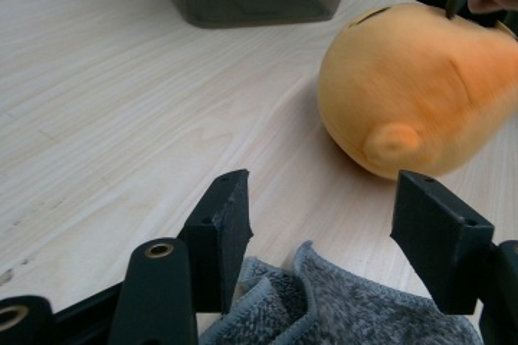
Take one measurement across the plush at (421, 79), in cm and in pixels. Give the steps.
Physical size ≈ 11.2 cm
Endpoints: (347, 154), (476, 25)
Apparent size = √((476 − 347)² + (154 − 25)²) = 182 px
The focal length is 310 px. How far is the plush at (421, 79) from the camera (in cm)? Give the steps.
Depth = focal length × physical size ÷ apparent size = 310 × 11.2 ÷ 182 = 19.1 cm
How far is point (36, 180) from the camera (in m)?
0.185
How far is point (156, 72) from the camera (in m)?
0.269
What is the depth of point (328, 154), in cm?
24.8
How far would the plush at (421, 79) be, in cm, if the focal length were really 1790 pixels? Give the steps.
Depth = focal length × physical size ÷ apparent size = 1790 × 11.2 ÷ 182 = 110.2 cm
